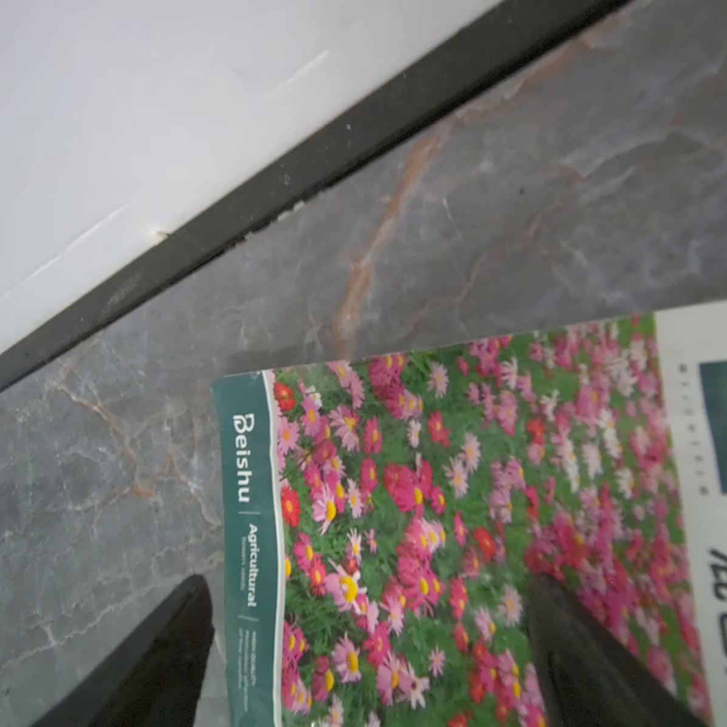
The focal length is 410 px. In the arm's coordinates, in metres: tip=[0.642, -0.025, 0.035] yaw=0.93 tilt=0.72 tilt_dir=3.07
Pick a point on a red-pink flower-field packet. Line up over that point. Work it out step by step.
Red-pink flower-field packet: at (495, 471)
Going straight down, the gripper lands at: (402, 568)
Gap right in the picture: about 0.026 m
Gap up in the picture: about 0.026 m
Picture right, in the arm's axes = (cos(yaw), sin(yaw)) = (cos(0.93), sin(0.93)) = (0.598, 0.802)
Picture up, in the arm's axes = (-sin(yaw), cos(yaw)) = (-0.802, 0.598)
Move = gap right * picture right + gap up * picture up = 0.026 * (0.598, 0.802) + 0.026 * (-0.802, 0.598) = (-0.005, 0.036) m
New position = tip + move = (0.642, -0.025) + (-0.005, 0.036) = (0.637, 0.011) m
Distance to move = sqrt((-0.005)^2 + 0.036^2) = 0.036 m
Already lined up (within 0.02 m)? 0.036 >= 0.02, so no
